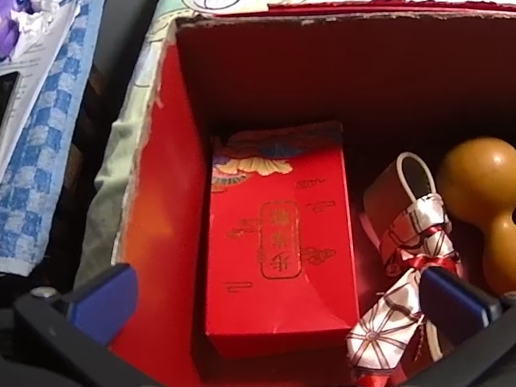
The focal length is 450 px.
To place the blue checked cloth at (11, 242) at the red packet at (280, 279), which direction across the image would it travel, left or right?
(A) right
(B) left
(A) right
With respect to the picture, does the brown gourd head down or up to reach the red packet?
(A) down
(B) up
(A) down
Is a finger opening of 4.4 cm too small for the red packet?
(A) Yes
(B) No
(A) Yes
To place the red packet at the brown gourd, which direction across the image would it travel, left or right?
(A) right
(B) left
(A) right
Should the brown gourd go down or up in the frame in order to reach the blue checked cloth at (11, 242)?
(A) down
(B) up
(A) down
